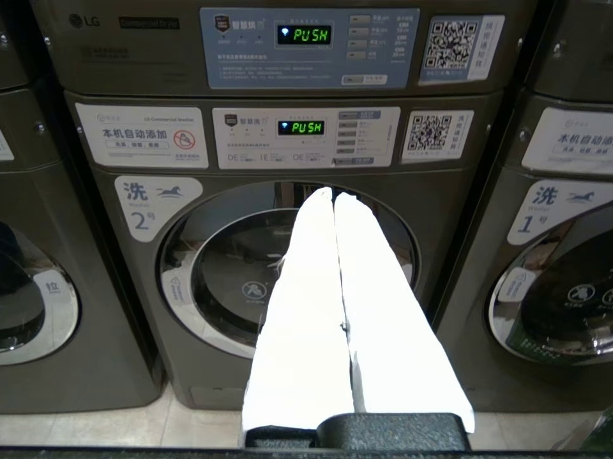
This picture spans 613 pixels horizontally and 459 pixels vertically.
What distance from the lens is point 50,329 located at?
36.78 inches

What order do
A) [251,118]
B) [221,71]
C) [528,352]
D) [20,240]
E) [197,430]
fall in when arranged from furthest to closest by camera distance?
[197,430], [528,352], [20,240], [251,118], [221,71]

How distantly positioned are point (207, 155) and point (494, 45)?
1.452ft

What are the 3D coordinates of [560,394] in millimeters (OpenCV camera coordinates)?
(723, 469, 1196)

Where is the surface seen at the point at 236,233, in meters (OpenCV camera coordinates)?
(-0.132, 0.006, 0.790)

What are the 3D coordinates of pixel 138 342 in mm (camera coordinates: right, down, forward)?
(-433, 290, 1063)

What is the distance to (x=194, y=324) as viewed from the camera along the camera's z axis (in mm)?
940

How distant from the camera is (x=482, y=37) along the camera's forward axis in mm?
576

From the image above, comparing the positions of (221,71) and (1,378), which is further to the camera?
(1,378)

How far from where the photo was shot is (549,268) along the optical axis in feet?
2.81

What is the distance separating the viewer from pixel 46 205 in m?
0.73

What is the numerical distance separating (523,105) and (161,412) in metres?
1.21

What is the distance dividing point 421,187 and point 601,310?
564 mm

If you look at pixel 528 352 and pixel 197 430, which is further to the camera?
pixel 197 430

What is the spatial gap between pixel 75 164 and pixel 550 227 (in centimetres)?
86.2

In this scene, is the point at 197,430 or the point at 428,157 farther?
the point at 197,430

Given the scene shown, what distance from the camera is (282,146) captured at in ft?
2.14

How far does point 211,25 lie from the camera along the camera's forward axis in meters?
0.53

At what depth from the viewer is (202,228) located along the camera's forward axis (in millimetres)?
768

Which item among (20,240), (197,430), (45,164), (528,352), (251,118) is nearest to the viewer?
(251,118)

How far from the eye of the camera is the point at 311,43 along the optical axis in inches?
21.81

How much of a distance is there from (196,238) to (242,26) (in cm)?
39.5

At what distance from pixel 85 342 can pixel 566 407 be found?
135.5 centimetres
